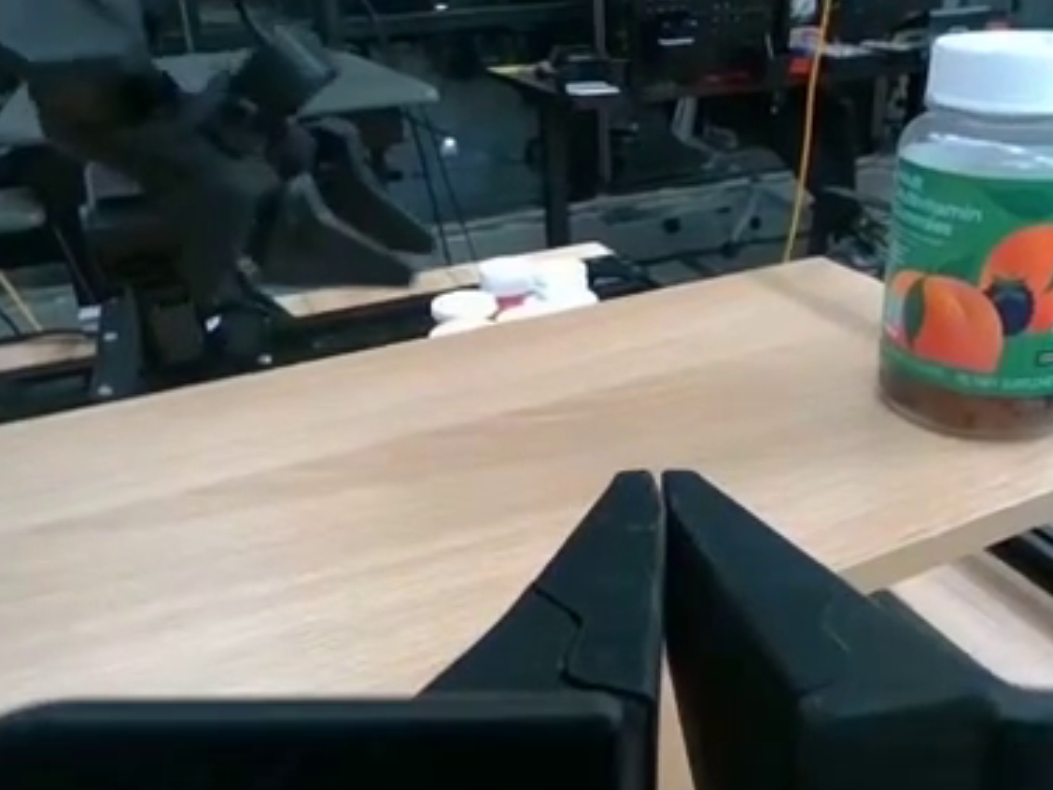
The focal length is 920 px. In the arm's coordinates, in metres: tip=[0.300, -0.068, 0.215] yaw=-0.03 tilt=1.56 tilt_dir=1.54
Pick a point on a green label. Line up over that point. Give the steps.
Green label: at (1006, 231)
Where the gripper would land: below the image
Error right in the image: about 0.109 m
Error up in the image: about 0.159 m
Image right, in the arm's axes = (cos(yaw), sin(yaw)) = (cos(-0.03), sin(-0.03)) = (1.000, -0.030)
Image up, in the arm's axes = (-sin(yaw), cos(yaw)) = (0.030, 1.000)
Move = error right * image right + error up * image up = 0.109 * (1.000, -0.030) + 0.159 * (0.030, 1.000) = (0.114, 0.156) m
New position = tip + move = (0.300, -0.068) + (0.114, 0.156) = (0.414, 0.088) m
Length of the move = sqrt(0.114^2 + 0.156^2) = 0.193 m
Lined up already (within 0.02 m)? 0.193 >= 0.02, so no
